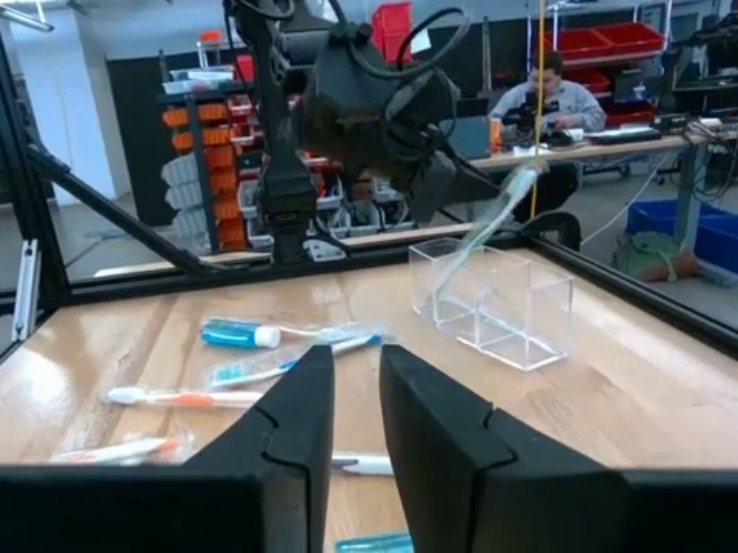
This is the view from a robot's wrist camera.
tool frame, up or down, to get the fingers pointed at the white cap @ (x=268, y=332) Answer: Down.
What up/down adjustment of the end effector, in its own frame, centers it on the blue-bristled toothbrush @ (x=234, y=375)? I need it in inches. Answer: Down 7.8 inches.
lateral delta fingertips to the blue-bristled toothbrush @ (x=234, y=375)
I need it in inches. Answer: Left 3.2 inches.
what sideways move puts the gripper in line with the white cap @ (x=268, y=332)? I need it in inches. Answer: Left 2.1 inches.
